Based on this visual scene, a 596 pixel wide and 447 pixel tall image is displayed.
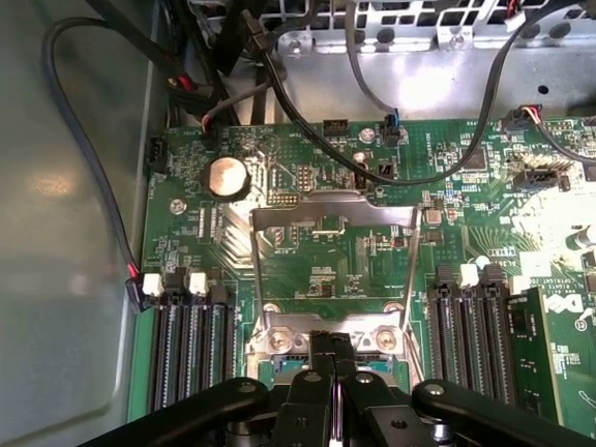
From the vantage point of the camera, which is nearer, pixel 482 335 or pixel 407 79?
pixel 482 335

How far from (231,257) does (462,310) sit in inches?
4.22

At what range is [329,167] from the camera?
20.4 centimetres

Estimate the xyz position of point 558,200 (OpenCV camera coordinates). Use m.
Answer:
(0.124, -0.011, 0.193)

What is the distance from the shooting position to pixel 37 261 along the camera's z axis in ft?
0.416

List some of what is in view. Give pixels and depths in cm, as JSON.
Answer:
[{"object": "socket", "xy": [386, 339], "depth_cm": 17.4}]

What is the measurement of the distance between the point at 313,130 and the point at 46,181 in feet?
0.332

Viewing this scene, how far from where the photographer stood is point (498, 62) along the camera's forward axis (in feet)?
0.627

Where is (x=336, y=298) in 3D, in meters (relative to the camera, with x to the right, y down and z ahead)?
(0.018, 0.034, 0.186)

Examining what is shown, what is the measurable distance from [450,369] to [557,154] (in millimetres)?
118

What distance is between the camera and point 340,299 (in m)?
0.186

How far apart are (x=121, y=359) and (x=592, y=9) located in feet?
0.820

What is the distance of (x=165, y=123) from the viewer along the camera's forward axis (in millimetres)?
222

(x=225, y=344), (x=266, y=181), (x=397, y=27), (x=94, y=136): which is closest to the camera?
(x=94, y=136)

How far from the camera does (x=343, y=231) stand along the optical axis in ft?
0.637

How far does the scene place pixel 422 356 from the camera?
176 mm

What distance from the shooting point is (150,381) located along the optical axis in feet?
0.578

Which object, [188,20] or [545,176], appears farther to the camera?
[188,20]
